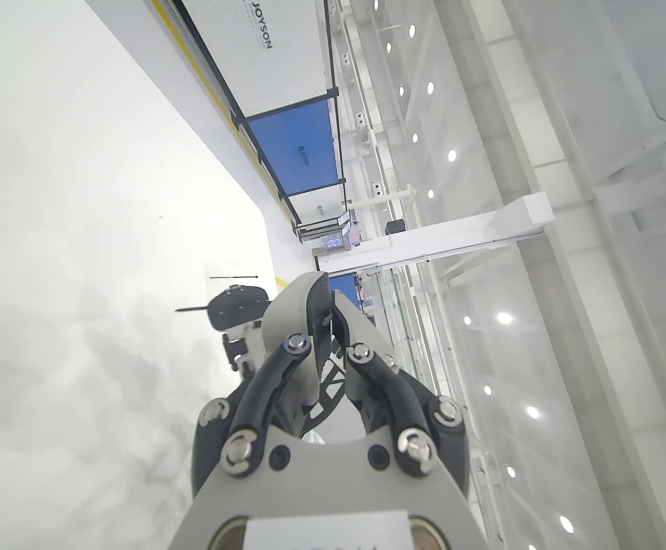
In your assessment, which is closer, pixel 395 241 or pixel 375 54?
pixel 395 241

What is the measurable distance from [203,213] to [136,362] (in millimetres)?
269

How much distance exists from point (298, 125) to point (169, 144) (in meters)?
2.377

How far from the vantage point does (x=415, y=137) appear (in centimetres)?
472.0

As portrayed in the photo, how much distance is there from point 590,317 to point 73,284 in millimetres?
3548

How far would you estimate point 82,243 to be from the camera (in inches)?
8.08

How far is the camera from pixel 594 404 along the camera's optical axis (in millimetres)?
2505

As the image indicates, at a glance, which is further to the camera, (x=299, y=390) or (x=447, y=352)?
(x=447, y=352)

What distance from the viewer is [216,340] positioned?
36.7cm

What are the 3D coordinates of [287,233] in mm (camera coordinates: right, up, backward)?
(-625, 850, -3458)

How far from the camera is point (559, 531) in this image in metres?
2.979

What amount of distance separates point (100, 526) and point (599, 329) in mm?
3557

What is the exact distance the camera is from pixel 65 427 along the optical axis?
16.3 cm

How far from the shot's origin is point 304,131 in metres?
2.357

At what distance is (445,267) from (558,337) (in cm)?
232.0

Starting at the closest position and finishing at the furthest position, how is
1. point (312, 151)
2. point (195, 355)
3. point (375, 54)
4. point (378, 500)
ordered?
point (378, 500)
point (195, 355)
point (312, 151)
point (375, 54)

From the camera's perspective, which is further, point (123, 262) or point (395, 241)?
point (395, 241)

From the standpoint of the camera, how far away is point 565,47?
220.3cm

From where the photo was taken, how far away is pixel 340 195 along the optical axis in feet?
11.934

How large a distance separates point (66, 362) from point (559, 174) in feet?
12.659

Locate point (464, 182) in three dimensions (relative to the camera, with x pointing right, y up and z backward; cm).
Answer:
(215.6, 174.0, -373.6)

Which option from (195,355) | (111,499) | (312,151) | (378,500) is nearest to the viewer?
(378,500)

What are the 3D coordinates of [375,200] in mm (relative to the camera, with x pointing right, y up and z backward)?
(977, 1921, -4968)
